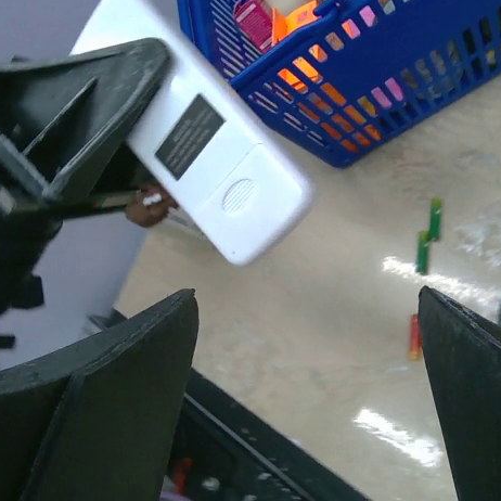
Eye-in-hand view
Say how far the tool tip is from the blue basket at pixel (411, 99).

13.9 inches

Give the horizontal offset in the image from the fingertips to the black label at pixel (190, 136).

2.0 inches to the left

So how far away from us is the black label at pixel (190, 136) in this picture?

7.3 inches

